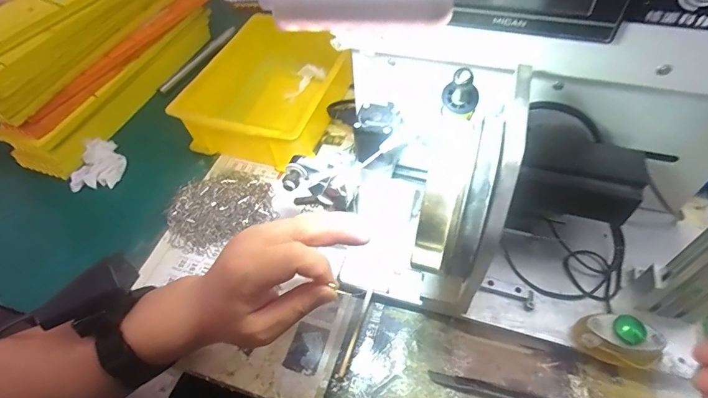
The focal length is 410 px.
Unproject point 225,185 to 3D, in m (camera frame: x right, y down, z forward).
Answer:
(-0.156, -0.017, 0.500)

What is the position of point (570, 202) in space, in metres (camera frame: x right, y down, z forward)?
(0.188, 0.003, 0.358)

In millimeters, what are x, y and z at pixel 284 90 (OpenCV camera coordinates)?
(-104, -161, 611)

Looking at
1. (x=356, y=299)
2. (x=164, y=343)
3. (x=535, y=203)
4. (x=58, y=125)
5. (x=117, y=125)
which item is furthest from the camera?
(x=117, y=125)

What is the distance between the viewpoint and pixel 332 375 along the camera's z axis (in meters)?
0.371

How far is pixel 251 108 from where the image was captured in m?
0.593

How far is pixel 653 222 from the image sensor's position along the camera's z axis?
1.417ft

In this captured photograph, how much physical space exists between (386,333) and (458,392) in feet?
0.262

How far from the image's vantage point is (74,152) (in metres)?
0.531

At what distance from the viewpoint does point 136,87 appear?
60.1 cm

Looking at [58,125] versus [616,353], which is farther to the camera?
[58,125]

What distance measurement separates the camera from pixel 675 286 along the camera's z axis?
0.333m

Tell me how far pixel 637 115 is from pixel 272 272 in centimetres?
34.7

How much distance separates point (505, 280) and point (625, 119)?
0.184 metres

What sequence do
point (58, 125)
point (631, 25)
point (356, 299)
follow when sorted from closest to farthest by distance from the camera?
point (631, 25)
point (356, 299)
point (58, 125)

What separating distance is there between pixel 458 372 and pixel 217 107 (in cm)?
45.6

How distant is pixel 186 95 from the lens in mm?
522

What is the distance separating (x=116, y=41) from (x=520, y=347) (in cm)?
61.8

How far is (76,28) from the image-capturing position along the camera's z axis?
49.8cm

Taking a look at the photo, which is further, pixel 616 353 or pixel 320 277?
pixel 616 353

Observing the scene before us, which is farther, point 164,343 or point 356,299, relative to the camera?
point 356,299

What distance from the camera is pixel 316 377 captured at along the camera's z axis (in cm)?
37.1
